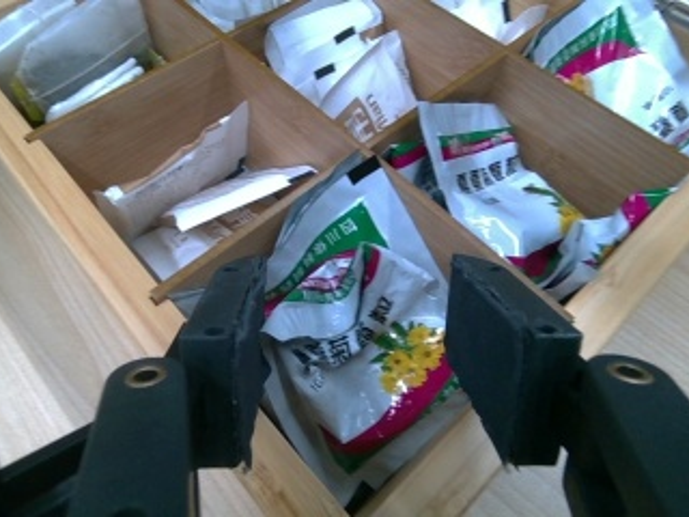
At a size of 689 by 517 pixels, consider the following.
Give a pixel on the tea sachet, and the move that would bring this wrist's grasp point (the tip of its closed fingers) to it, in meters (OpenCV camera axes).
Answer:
[369, 345], offset (0.004, 0.016, 0.007)

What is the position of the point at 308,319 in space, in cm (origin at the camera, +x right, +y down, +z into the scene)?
(-0.9, 1.6, 11.9)

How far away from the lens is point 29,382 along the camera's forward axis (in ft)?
0.56

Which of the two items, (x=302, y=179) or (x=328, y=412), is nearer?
(x=328, y=412)

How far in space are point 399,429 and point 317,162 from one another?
0.287 feet

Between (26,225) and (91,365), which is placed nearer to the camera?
(91,365)

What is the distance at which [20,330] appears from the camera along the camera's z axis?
0.591 feet

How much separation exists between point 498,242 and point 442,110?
0.04 metres

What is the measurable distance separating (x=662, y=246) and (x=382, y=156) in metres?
0.08

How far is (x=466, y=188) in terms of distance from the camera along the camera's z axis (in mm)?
146

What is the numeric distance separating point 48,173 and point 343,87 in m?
0.10

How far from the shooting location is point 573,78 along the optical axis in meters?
0.18

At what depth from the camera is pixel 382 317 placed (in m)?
0.12

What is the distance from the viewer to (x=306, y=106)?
144 millimetres

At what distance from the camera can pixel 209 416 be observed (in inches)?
2.66

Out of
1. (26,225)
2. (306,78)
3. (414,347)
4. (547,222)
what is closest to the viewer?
(414,347)

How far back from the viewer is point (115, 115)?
0.482 ft

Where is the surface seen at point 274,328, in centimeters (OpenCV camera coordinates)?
(-1.8, 1.8, 11.7)
